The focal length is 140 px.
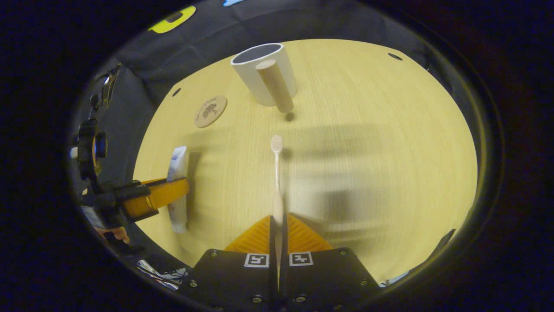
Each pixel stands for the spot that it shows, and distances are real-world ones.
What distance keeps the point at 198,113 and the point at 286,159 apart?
25.7 centimetres

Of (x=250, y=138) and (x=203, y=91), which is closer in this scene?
(x=250, y=138)

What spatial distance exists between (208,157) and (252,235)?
0.175 metres

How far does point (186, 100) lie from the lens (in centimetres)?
34.8

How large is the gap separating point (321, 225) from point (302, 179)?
6.6 centimetres

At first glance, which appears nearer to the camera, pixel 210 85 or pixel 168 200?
pixel 168 200

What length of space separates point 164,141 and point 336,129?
431 millimetres

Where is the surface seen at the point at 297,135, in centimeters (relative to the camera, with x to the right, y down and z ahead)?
(2.6, -3.7, 18.5)

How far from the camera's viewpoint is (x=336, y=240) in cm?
12.5

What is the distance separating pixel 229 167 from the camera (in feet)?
0.659

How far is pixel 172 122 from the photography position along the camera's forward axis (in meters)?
0.324

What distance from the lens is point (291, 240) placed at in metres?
0.092

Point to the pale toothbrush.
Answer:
(276, 173)

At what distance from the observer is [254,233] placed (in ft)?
0.339

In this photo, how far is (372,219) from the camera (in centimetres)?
12.0

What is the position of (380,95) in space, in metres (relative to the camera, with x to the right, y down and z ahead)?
(0.173, -0.123, 0.164)

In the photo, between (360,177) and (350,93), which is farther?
(350,93)

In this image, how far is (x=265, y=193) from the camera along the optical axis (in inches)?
6.73
